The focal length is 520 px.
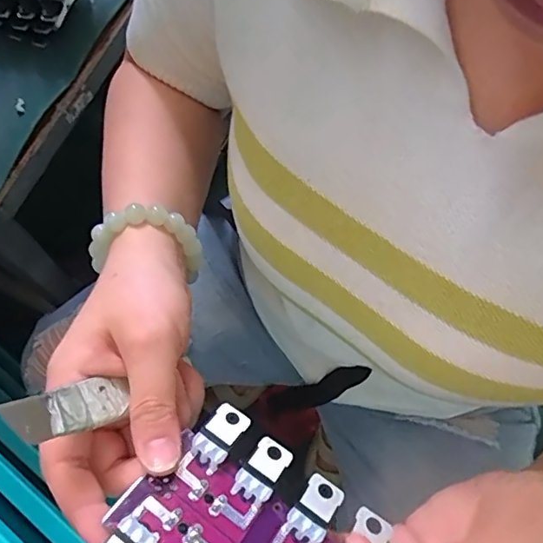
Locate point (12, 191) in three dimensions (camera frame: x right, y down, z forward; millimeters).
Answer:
(-242, -74, 463)

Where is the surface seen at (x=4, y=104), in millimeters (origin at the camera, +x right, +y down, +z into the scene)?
(-252, -157, 469)

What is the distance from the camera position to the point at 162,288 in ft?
0.808

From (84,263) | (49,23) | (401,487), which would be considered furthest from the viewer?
(84,263)

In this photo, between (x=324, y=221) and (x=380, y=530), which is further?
(x=324, y=221)

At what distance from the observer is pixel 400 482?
53.0cm

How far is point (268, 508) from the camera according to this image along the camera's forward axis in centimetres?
21.6

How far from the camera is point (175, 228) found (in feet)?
0.962

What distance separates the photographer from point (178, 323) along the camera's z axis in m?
0.238

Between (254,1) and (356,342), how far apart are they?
179 mm

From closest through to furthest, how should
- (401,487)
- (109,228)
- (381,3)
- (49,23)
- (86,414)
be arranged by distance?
(381,3) < (86,414) < (109,228) < (49,23) < (401,487)

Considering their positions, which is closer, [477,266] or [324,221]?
[477,266]

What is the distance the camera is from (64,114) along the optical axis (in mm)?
497

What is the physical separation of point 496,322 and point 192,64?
0.236 m

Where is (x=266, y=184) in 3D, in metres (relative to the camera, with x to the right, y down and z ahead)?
(-0.004, -0.045, 0.272)

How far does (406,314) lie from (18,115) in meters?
0.403

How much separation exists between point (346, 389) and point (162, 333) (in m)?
0.273

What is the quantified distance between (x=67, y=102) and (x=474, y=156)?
1.356 feet

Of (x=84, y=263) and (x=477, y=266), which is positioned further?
(x=84, y=263)

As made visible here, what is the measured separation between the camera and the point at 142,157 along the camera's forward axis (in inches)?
13.13

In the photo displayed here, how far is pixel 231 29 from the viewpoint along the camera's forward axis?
25.1cm

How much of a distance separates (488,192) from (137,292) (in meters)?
0.158

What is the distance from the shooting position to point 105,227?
278 mm
